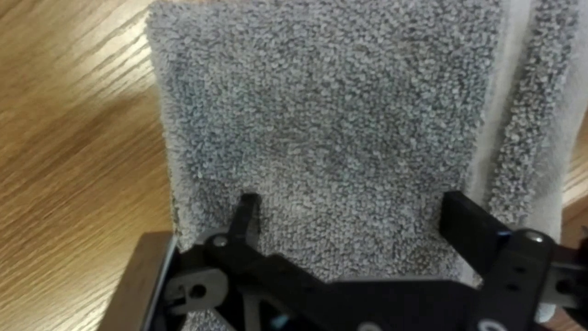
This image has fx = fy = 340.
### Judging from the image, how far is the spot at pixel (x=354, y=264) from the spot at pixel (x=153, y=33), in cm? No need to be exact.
About 14 cm.

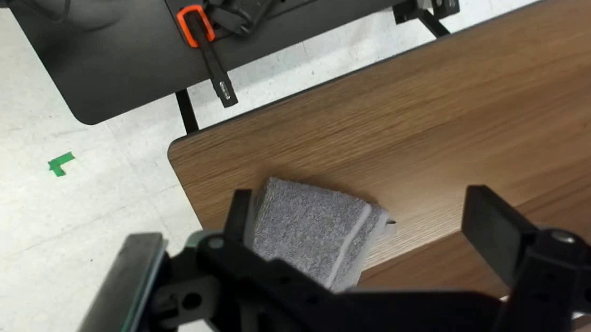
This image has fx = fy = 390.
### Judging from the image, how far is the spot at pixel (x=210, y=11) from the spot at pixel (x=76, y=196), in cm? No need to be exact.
About 98 cm.

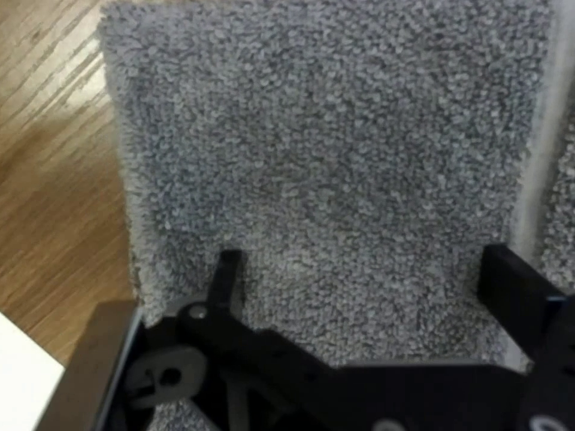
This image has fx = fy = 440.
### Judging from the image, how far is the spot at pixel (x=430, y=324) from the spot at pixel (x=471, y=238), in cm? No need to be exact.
About 4 cm.

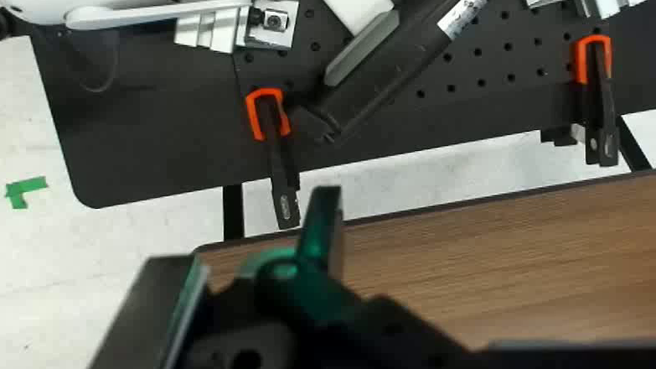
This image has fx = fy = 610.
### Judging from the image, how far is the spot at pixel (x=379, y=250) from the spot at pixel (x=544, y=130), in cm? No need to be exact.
About 18 cm.

